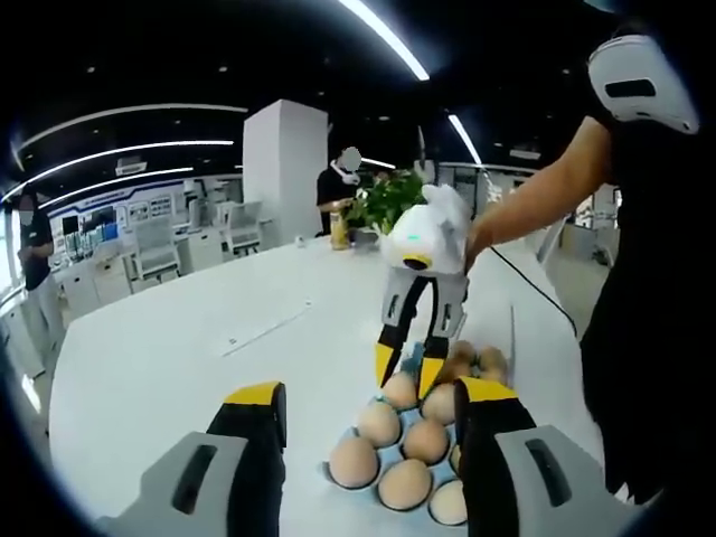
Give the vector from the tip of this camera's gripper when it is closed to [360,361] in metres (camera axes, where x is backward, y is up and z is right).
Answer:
(-0.207, -0.080, -0.003)

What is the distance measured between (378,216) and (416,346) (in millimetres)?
580

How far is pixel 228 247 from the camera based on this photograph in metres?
2.276

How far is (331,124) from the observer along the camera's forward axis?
3.197 metres

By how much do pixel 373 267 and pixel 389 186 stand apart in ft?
0.963

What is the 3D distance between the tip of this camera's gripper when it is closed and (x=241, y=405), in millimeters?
68

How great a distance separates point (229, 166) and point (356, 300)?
17.099 ft

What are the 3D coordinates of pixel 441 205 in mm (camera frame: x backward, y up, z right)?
(-192, 58, 66)

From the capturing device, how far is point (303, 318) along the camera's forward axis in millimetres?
459

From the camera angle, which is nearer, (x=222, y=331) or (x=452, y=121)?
(x=222, y=331)

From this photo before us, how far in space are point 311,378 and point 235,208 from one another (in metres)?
2.508

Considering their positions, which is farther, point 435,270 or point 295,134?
point 295,134

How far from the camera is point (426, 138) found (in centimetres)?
180.0

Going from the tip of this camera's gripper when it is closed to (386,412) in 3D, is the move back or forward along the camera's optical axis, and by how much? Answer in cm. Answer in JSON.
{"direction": "forward", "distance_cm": 6.9}

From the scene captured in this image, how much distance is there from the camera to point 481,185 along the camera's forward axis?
16.422ft

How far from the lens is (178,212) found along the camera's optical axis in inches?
144.56

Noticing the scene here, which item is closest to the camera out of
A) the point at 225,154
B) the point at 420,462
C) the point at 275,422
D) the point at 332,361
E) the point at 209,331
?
the point at 275,422

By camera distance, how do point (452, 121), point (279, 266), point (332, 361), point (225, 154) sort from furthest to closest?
point (225, 154)
point (452, 121)
point (279, 266)
point (332, 361)

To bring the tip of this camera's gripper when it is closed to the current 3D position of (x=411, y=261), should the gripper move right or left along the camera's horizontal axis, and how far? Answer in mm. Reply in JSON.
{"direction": "right", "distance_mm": 42}

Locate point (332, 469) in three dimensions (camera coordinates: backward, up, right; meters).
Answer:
(-0.140, -0.156, -0.025)

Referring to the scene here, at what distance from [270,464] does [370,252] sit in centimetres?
91.9

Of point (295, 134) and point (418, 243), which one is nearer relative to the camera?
point (418, 243)

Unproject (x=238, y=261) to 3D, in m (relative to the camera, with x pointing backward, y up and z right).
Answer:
(-0.899, 0.047, -0.527)

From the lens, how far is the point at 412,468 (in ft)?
0.435

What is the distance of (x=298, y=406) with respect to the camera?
245 millimetres

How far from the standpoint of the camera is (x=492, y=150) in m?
3.866

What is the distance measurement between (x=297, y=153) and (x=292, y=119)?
49.9cm
